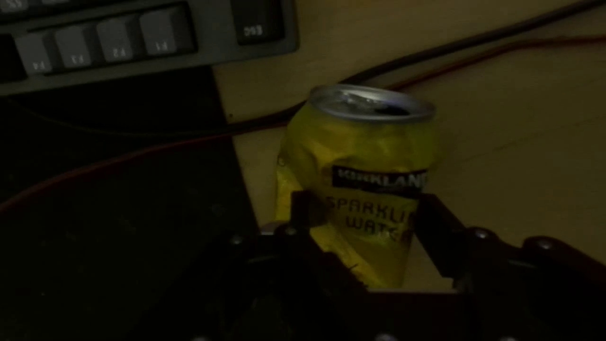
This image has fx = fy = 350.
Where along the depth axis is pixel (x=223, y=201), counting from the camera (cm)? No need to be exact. About 21cm.
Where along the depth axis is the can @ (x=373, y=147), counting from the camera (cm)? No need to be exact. About 14cm.
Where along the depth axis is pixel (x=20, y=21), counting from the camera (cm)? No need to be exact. About 14cm.
